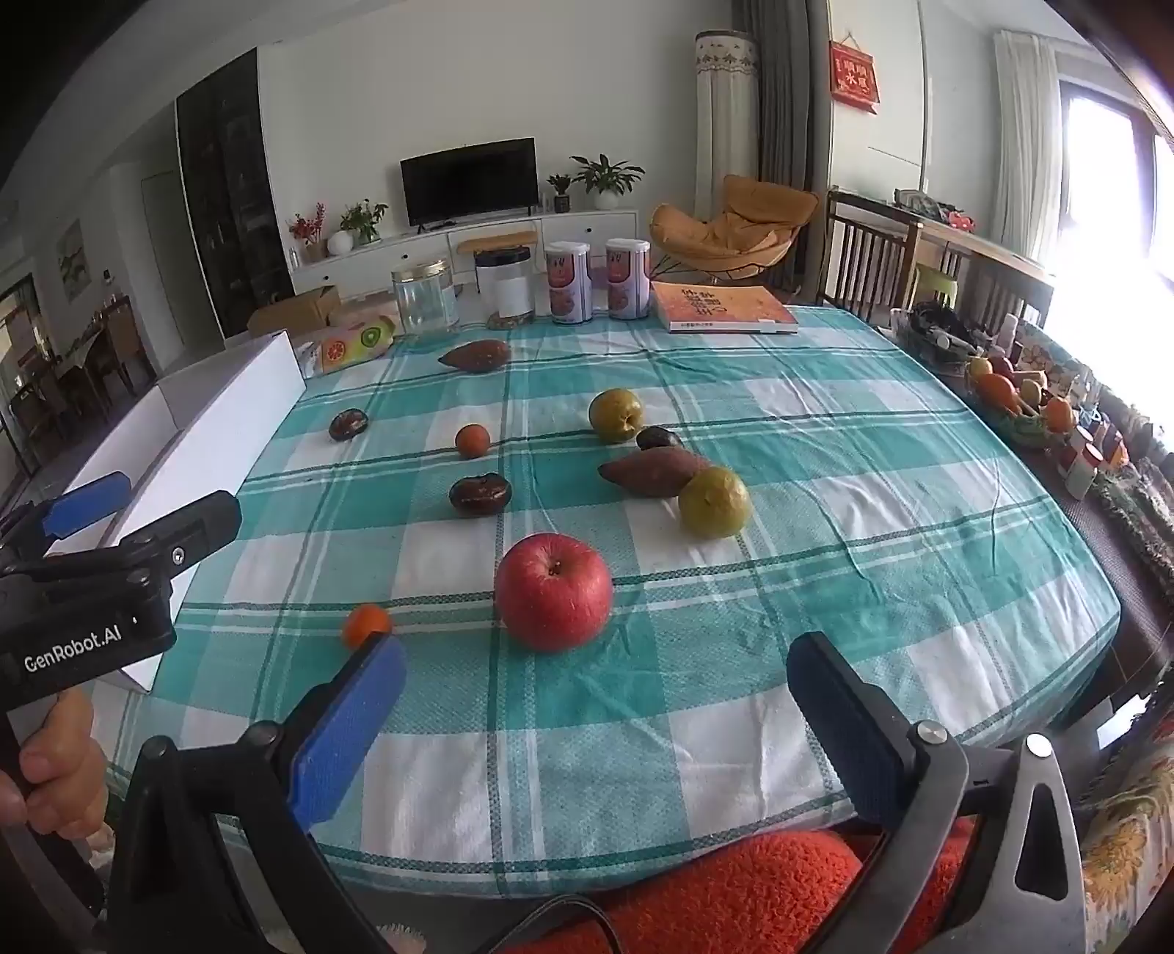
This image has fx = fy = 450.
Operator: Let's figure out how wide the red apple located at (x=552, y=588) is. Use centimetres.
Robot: approx. 6.5cm
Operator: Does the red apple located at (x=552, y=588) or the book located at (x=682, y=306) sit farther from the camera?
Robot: the book
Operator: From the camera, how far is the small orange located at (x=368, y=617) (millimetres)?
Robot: approx. 254mm
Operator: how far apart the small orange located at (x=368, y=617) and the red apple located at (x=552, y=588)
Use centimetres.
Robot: approx. 12.5cm
